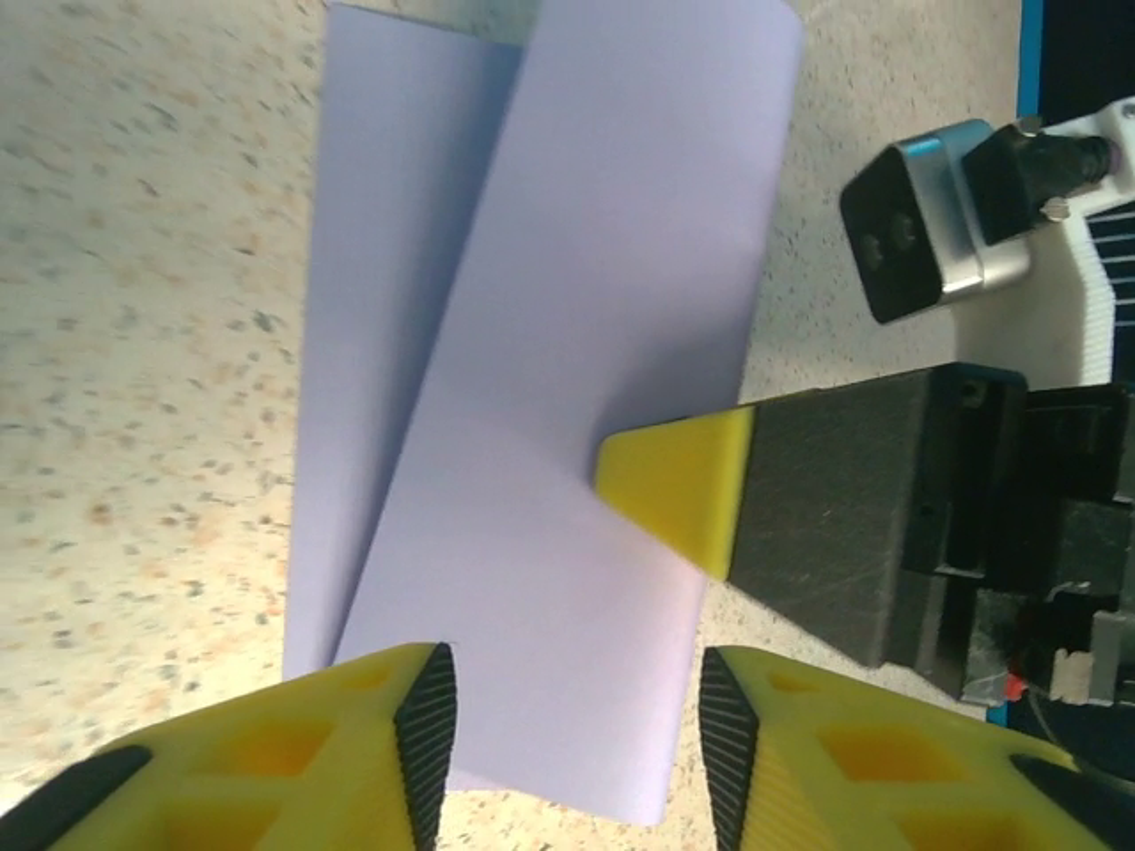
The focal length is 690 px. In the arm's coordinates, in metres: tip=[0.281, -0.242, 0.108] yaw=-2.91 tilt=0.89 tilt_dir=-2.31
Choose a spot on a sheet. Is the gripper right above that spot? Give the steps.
Sheet: at (532, 355)
Where the gripper would land: (283, 563)
Error right in the image ≈ 0.044 m
Error up in the image ≈ 0.049 m
Image right, in the arm's axes = (cos(yaw), sin(yaw)) = (cos(-2.91), sin(-2.91)) = (-0.973, -0.230)
Image up, in the arm's axes = (-sin(yaw), cos(yaw)) = (0.230, -0.973)
Move = error right · image right + error up · image up = 0.044 · (-0.973, -0.230) + 0.049 · (0.230, -0.973) = (-0.032, -0.058) m
New position = tip + move = (0.281, -0.242) + (-0.032, -0.058) = (0.249, -0.300) m
Distance to move = √((-0.032)² + (-0.058)²) = 0.066 m
Lined up (within 0.02 m)? 0.066 ≥ 0.02, so no
